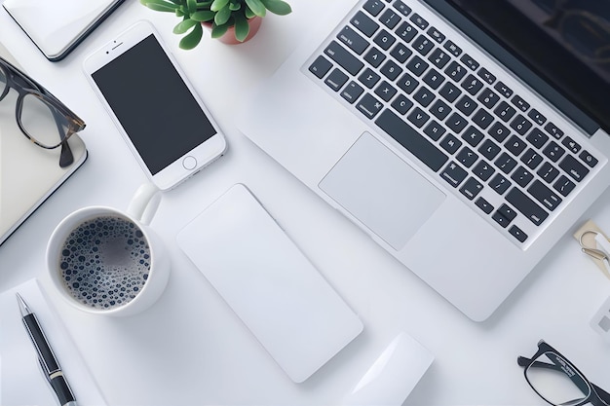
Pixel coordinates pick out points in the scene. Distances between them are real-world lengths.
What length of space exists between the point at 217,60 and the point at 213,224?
8.1 inches

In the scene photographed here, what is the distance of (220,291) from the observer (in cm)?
77

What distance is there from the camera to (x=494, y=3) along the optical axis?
694mm

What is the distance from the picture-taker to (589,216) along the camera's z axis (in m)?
0.77

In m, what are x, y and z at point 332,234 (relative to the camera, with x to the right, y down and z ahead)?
(0.03, 0.04, 0.78)

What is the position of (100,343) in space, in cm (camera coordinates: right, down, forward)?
(-25, 17, 79)

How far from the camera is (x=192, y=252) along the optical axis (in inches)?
30.4

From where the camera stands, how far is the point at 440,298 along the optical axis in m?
0.76

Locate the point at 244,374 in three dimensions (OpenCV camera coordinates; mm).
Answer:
(-73, 207, 772)

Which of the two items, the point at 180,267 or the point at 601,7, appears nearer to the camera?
the point at 601,7

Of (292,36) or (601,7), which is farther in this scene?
(292,36)

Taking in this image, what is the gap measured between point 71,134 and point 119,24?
6.1 inches

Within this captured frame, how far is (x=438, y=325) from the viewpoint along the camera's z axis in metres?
0.77

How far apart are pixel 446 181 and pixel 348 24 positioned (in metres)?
0.22

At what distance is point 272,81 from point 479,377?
1.42ft

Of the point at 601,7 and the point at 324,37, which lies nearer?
the point at 601,7

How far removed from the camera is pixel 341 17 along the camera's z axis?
0.75m

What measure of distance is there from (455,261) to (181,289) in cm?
33

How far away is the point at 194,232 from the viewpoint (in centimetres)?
77

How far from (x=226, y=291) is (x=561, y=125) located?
17.2 inches

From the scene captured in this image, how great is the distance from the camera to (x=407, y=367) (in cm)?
74
